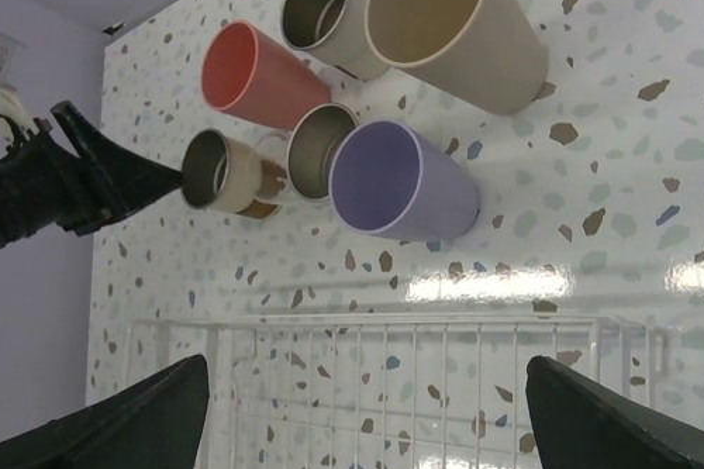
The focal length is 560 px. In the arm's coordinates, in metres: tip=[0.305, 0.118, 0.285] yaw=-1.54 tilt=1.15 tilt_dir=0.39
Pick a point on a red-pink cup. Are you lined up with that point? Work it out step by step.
Red-pink cup: pixel (255, 82)
Where the gripper would land if lowered vertically: (629, 378)
Error right in the image ≈ -0.247 m
Error up in the image ≈ 0.244 m
Image right, in the arm's axes = (cos(yaw), sin(yaw)) = (cos(-1.54), sin(-1.54)) = (0.031, -1.000)
Image up, in the arm's axes = (-sin(yaw), cos(yaw)) = (1.000, 0.031)
Move = error right × image right + error up × image up = -0.247 × (0.031, -1.000) + 0.244 × (1.000, 0.031) = (0.236, 0.255) m
Target = tip + move = (0.305, 0.118) + (0.236, 0.255) = (0.541, 0.373) m
Length of the move = √(0.236² + 0.255²) = 0.347 m
Lined up (within 0.02 m)? 0.347 ≥ 0.02, so no
